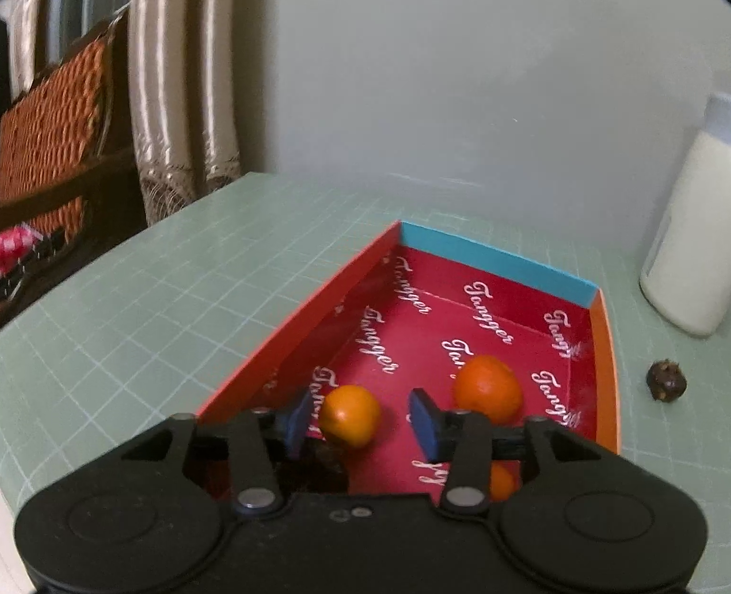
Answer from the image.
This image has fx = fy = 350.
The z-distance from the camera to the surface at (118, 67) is 434 mm.
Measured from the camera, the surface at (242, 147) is 578 mm away.
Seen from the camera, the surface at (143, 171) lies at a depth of 504 mm.
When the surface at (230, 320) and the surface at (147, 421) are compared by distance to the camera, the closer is the surface at (147, 421).
